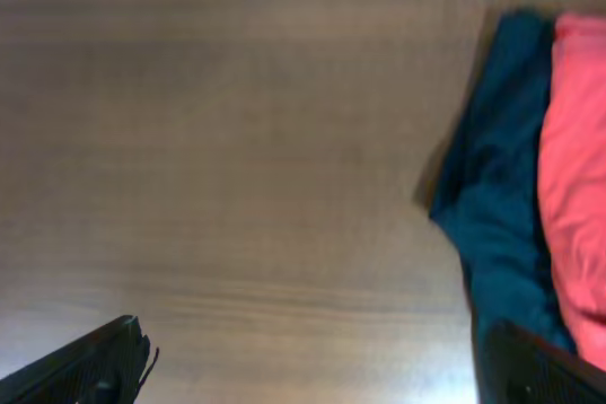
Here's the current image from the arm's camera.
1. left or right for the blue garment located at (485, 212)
right
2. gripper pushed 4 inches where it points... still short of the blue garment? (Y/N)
Y
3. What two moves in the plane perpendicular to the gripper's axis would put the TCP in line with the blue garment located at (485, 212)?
right 5.9 inches, then down 2.8 inches
